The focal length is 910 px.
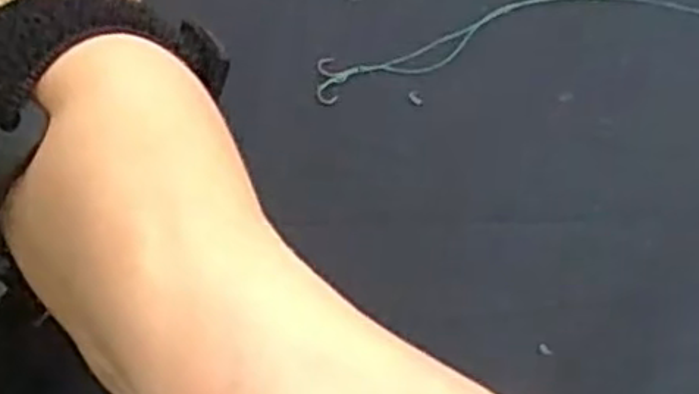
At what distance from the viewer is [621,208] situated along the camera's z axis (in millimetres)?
272

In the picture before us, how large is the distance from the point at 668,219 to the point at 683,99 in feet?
0.15

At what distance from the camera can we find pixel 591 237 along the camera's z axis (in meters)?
0.27

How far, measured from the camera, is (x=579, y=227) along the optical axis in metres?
0.27

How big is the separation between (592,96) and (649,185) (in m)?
0.04

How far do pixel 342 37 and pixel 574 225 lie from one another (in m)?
0.10

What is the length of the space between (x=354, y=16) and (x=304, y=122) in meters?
0.05

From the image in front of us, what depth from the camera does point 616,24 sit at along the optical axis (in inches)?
12.35

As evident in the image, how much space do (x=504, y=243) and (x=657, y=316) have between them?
48 millimetres

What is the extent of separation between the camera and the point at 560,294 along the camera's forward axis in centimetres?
25.8

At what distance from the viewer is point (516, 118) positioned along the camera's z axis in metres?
0.29

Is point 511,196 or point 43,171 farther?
point 511,196

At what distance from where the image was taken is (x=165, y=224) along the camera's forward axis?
0.548 ft

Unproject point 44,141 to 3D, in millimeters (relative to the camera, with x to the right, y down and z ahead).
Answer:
(-60, -11, 184)

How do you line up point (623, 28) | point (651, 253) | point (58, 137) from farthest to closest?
1. point (623, 28)
2. point (651, 253)
3. point (58, 137)

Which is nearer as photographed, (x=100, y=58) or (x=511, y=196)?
(x=100, y=58)

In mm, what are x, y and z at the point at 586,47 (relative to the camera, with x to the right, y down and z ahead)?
(81, -51, 307)

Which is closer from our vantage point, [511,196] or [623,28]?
[511,196]

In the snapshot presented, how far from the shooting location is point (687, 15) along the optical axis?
1.035 feet

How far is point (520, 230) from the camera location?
0.27 m

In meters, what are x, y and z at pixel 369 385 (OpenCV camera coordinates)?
(0.003, 0.031, 0.150)

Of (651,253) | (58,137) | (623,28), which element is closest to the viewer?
(58,137)

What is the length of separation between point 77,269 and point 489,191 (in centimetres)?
13.9
